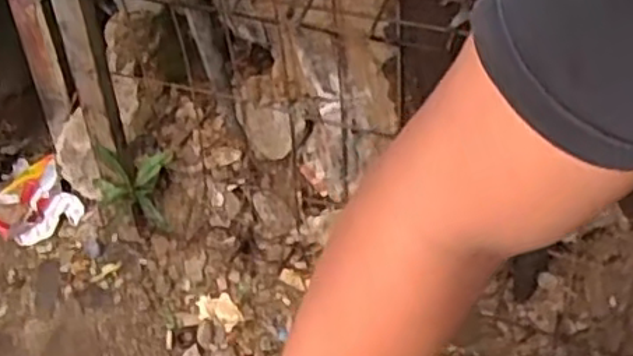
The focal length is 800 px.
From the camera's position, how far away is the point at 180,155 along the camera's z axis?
138.2 cm

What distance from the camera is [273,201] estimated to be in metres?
1.361

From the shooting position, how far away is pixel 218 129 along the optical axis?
139.6 centimetres

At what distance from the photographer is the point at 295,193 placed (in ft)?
4.424

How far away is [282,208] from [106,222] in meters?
0.347

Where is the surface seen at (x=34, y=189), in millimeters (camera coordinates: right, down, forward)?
(-551, 24, 1511)

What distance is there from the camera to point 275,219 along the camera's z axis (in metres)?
1.381

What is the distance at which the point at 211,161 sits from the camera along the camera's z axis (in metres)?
1.375

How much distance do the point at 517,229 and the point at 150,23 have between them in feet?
3.961

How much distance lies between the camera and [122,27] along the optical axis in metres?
1.418

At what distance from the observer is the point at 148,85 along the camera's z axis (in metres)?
1.442

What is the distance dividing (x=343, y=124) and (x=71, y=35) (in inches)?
16.76

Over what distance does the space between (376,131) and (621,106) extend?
36.32 inches

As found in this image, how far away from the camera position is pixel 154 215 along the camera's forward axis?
135.3cm

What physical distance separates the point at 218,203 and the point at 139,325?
25.4 centimetres

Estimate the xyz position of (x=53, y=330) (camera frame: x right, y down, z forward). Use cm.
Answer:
(-46.3, 27.0, 138.3)

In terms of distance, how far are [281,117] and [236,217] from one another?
0.227 metres

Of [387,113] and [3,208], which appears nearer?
[387,113]

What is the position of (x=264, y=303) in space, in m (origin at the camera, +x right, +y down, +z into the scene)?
(-0.091, 0.216, 1.389)
